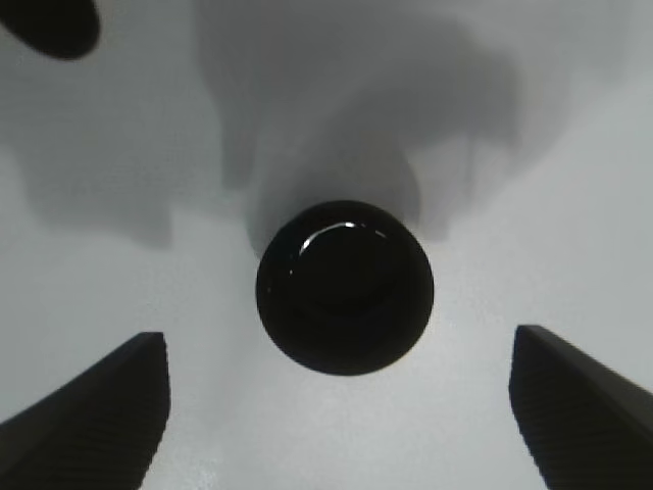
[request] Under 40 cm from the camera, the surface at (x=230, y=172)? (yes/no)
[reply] Yes.
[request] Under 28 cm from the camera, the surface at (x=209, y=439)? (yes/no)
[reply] Yes.
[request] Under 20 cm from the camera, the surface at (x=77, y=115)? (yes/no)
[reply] Yes.
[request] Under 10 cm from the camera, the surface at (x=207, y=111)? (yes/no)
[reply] No.
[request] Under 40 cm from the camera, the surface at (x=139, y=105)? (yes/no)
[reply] Yes.
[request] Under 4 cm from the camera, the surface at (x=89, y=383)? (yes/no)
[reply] No.
